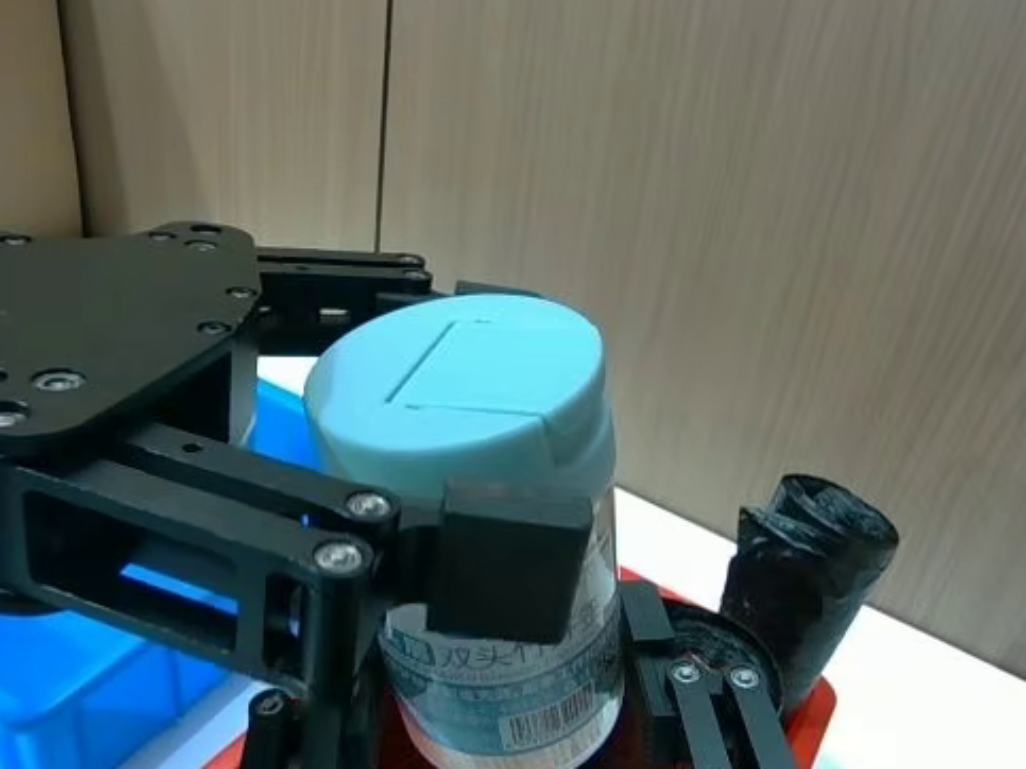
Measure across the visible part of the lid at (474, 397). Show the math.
Physical size ≈ 4.2 cm
Endpoints: (306, 402), (604, 394)
Apparent size = √((604 - 306)² + (402 - 394)²) = 298 px
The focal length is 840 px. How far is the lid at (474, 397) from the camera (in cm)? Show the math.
Distance from the camera = focal length × physical size / apparent size = 840 × 4.2 / 298 = 11.8 cm
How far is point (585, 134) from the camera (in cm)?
52.7
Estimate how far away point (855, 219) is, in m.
0.449
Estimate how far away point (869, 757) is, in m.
0.413
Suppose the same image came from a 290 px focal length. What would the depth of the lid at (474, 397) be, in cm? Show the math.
Distance from the camera = focal length × physical size / apparent size = 290 × 4.2 / 298 = 4.1 cm
